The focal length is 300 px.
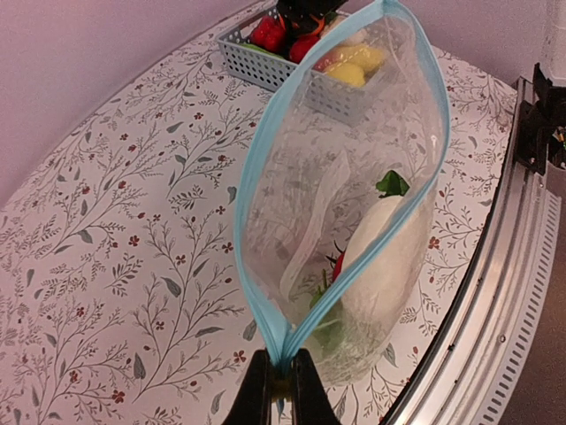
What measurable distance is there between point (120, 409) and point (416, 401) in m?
0.34

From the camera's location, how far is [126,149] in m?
0.46

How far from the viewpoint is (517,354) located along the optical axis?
0.27 m

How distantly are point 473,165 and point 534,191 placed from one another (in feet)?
0.41

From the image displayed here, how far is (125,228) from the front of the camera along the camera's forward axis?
389 millimetres

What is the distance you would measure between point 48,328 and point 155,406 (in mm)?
201

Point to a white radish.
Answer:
(380,257)

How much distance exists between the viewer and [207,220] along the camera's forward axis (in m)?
0.39

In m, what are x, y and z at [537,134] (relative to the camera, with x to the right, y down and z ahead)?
(0.461, -0.134, 0.394)

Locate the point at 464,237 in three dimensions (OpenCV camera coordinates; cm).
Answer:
(24.6, 3.9, 35.0)

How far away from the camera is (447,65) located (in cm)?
53.3

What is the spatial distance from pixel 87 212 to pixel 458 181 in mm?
568

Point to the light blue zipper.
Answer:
[252, 177]

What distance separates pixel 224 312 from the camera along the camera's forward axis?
328mm

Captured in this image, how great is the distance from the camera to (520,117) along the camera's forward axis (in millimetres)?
449

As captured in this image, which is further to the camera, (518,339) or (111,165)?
(111,165)

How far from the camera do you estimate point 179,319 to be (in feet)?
1.07

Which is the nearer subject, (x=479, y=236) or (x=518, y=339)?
(x=518, y=339)
